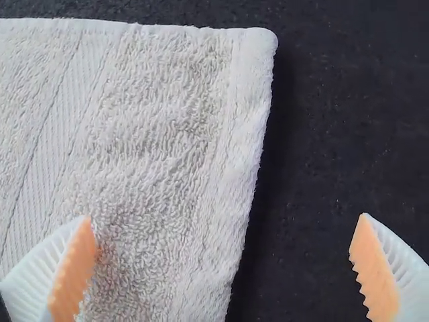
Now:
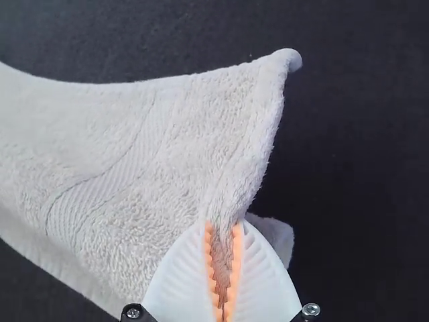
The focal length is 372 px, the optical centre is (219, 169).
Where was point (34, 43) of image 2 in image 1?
out of view
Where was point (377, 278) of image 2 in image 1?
out of view
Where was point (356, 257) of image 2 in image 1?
out of view
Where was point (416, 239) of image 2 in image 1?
out of view
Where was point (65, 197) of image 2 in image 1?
out of view
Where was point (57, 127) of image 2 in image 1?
out of view
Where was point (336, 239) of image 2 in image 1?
out of view
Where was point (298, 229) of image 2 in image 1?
out of view
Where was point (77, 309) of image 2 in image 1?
out of view
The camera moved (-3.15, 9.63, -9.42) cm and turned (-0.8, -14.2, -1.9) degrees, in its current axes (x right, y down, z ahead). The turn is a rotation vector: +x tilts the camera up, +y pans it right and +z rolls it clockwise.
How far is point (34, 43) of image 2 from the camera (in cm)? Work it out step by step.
In image 1: out of view, so can't triangulate
Depth ~ 29.4 cm
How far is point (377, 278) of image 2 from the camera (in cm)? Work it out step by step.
In image 1: out of view, so can't triangulate
Depth ~ 16.6 cm
